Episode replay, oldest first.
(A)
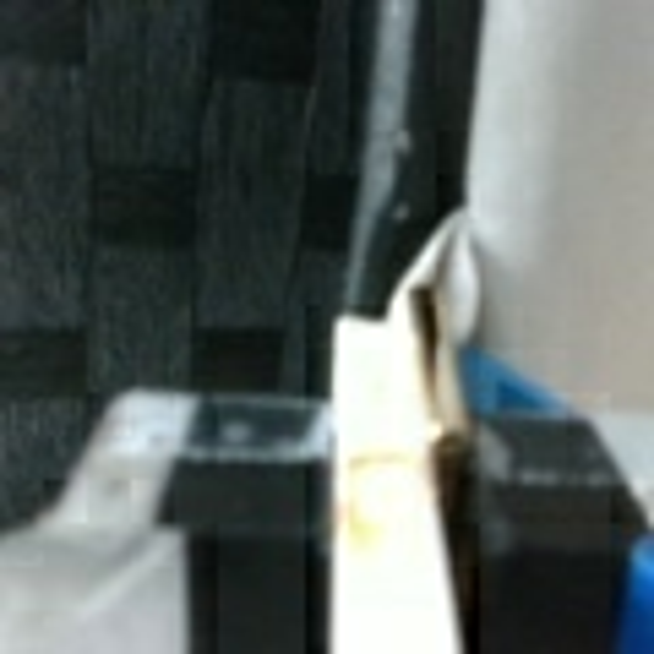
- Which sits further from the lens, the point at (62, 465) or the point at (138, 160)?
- the point at (62, 465)
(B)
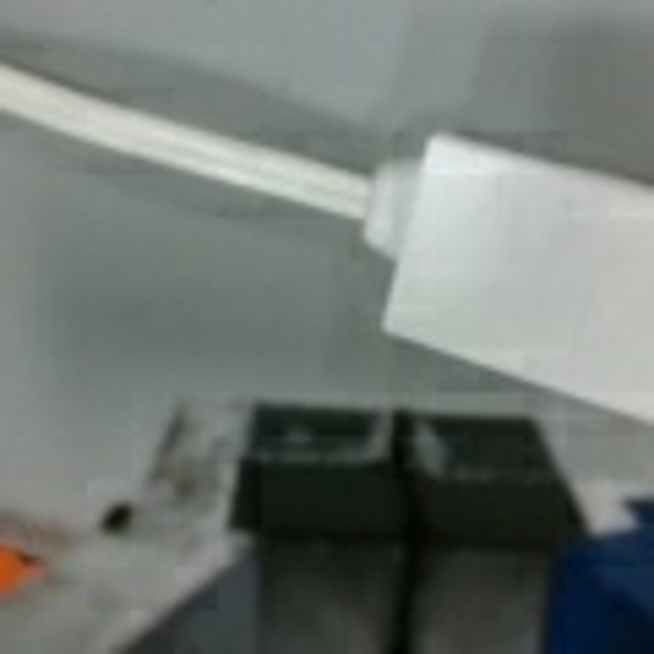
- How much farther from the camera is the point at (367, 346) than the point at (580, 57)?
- 2.6 centimeters
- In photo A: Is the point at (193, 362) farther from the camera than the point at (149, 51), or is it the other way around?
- the point at (193, 362)
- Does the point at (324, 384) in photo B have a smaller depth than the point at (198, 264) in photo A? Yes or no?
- yes
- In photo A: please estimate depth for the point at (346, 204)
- 30.3 centimeters
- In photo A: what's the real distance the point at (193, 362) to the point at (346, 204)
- 8.4 centimeters
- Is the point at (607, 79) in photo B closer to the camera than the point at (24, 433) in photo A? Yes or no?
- yes
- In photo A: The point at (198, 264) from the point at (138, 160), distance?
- 4.2 centimeters
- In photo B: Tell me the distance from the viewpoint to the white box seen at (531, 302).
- 11.5 centimeters
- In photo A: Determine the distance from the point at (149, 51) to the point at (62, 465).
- 15.9 centimeters
